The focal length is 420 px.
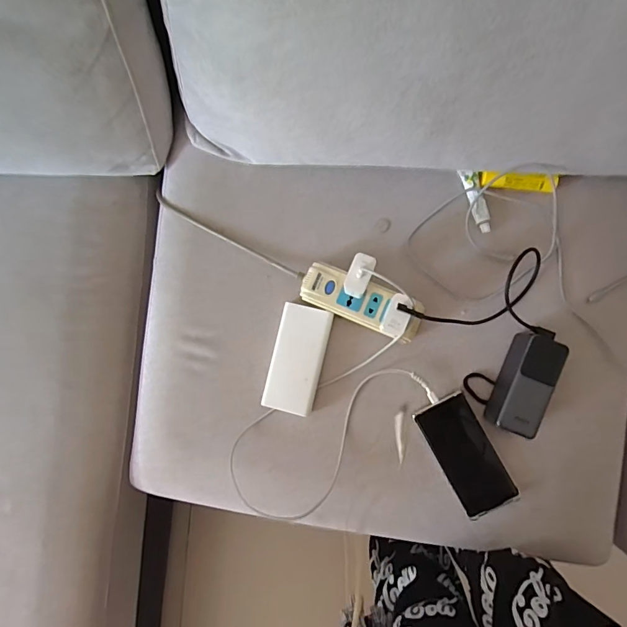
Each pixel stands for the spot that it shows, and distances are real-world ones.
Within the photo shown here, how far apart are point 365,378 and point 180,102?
483mm

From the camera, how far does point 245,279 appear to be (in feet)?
2.07

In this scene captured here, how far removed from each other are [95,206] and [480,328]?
60.5 cm

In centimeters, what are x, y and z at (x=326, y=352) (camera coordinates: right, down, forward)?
(1.9, 5.7, 60.4)

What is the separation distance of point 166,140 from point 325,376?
1.410 ft

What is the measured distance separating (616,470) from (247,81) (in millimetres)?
730

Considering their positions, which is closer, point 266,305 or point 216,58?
point 216,58

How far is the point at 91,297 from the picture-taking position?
2.125ft

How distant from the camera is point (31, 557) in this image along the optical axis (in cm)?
62.2

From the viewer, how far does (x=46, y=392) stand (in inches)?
24.98

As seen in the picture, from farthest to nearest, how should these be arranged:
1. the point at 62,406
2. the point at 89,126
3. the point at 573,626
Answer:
the point at 62,406 → the point at 89,126 → the point at 573,626

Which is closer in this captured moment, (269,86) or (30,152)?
(269,86)

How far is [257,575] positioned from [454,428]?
76.6 cm

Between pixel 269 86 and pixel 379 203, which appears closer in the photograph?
pixel 269 86

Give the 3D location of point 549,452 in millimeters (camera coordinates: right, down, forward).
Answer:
(326, 191, 579)

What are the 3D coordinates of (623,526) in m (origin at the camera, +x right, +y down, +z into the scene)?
(0.450, 0.309, 0.610)

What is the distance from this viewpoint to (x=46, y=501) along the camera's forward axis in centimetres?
63.3

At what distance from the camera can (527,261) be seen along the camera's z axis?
57.0cm

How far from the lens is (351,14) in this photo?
41.4cm

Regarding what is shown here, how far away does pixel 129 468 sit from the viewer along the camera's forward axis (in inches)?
26.74

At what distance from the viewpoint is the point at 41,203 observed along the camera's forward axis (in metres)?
0.66

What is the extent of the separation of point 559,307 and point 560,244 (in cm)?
8.7

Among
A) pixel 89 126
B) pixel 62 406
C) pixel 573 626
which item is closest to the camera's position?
pixel 573 626
